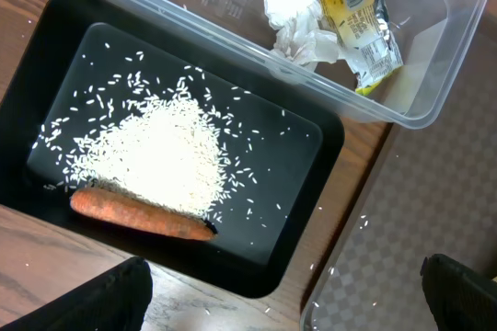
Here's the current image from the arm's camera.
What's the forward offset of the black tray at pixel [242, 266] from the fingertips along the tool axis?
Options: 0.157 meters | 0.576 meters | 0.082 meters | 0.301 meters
0.157 meters
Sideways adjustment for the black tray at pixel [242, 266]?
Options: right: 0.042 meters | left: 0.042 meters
left: 0.042 meters
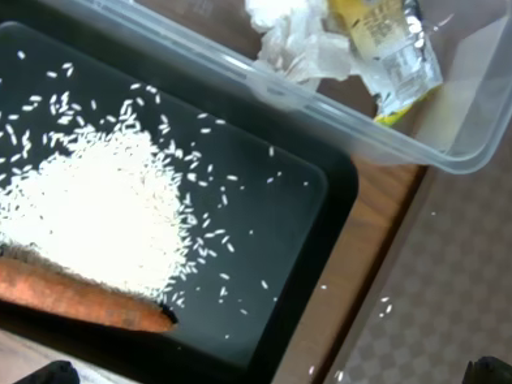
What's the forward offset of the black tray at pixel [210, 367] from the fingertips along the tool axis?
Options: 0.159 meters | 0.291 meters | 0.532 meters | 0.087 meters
0.159 meters
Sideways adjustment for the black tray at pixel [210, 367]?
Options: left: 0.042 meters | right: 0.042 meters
left: 0.042 meters
